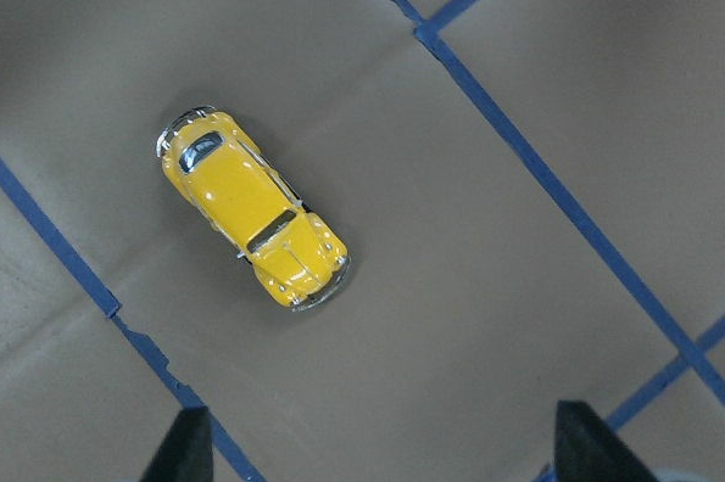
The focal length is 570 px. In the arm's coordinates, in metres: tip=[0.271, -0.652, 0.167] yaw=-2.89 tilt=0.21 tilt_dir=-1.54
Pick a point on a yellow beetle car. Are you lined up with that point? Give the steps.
Yellow beetle car: at (215, 164)
Spot straight below the gripper: (347, 341)
Gap right in the image ≈ -0.067 m
Gap up in the image ≈ 0.096 m
Image right, in the arm's axes = (cos(yaw), sin(yaw)) = (cos(-2.89), sin(-2.89)) = (-0.969, -0.249)
Image up, in the arm's axes = (-sin(yaw), cos(yaw)) = (0.249, -0.969)
Move = gap right × image right + gap up × image up = -0.067 × (-0.969, -0.249) + 0.096 × (0.249, -0.969) = (0.089, -0.076) m
Goal = tip + move = (0.271, -0.652) + (0.089, -0.076) = (0.360, -0.728) m
Distance to move = √(0.089² + (-0.076)²) = 0.117 m
Lined up (within 0.02 m)? 0.117 ≥ 0.02, so no
